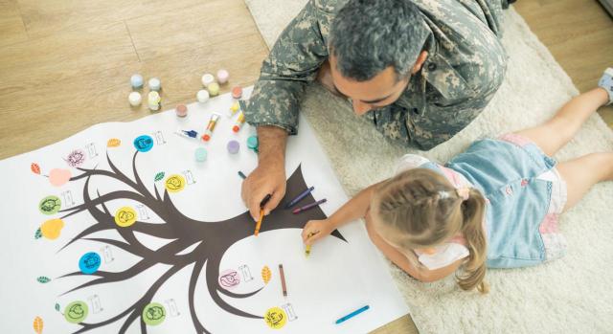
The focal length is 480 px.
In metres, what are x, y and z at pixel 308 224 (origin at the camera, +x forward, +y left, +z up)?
(1.25, -0.01, -0.15)

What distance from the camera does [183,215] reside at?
1.27 metres

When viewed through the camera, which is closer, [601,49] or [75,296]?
[75,296]

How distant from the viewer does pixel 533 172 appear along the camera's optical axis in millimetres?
1268

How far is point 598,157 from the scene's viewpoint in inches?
54.7

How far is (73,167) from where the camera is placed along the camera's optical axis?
1.31m

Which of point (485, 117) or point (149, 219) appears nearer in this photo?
point (149, 219)

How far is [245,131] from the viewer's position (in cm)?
140

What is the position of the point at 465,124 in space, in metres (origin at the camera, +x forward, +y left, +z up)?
(1.30, -0.43, 0.11)

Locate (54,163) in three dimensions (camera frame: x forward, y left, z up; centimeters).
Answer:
(131, 69, 1)

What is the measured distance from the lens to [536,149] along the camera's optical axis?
4.31 feet

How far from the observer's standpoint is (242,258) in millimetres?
1237

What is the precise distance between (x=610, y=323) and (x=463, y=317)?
40 cm

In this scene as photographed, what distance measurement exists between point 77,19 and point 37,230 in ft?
2.31

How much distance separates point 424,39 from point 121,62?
0.97m

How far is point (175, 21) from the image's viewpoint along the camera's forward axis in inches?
61.6

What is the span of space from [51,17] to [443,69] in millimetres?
1231

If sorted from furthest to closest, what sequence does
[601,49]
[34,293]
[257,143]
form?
[601,49], [257,143], [34,293]

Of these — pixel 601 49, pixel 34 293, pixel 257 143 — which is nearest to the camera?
pixel 34 293

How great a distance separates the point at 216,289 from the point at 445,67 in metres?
0.76

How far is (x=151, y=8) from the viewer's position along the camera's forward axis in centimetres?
158

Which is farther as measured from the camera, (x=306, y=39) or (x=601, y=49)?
(x=601, y=49)

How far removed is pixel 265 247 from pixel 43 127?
2.38 ft
